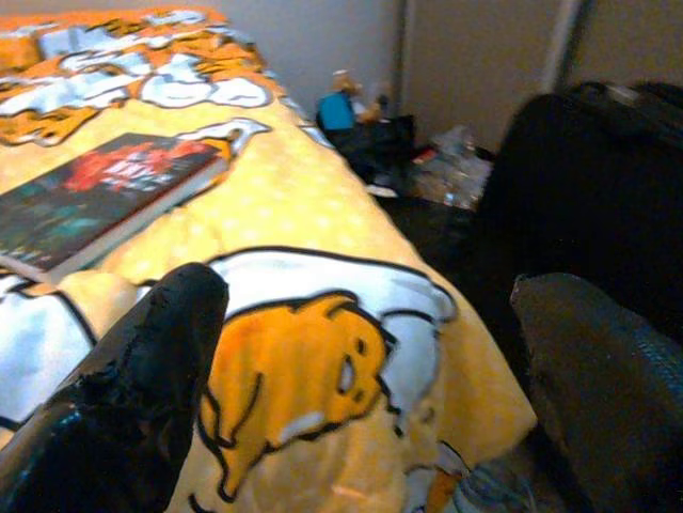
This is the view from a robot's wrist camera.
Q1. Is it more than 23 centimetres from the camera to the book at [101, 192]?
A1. Yes.

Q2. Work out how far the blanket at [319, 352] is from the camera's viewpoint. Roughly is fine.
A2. 30 centimetres.

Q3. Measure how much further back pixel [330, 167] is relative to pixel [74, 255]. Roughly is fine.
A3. 13 centimetres.

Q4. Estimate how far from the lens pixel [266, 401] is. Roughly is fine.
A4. 29 centimetres.

